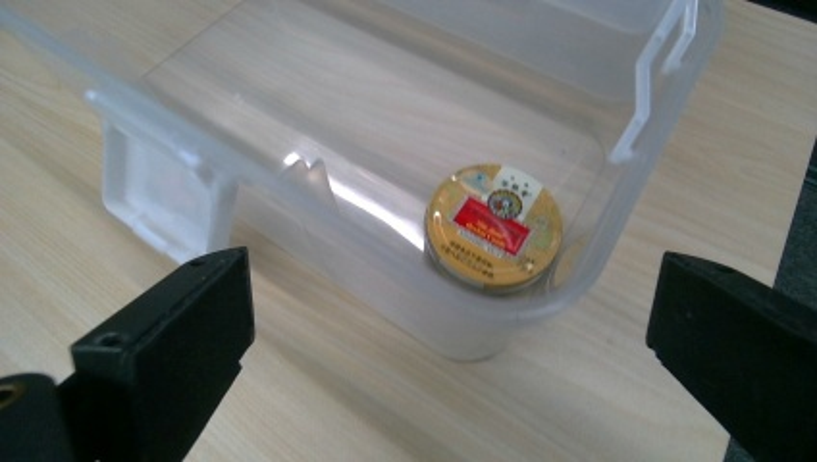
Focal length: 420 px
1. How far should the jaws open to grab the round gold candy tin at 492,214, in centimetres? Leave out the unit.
6.8
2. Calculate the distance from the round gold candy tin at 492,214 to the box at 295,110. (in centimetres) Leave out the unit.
15.7
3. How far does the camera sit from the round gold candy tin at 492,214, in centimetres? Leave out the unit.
21.6
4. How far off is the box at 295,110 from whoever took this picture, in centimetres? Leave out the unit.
28.6
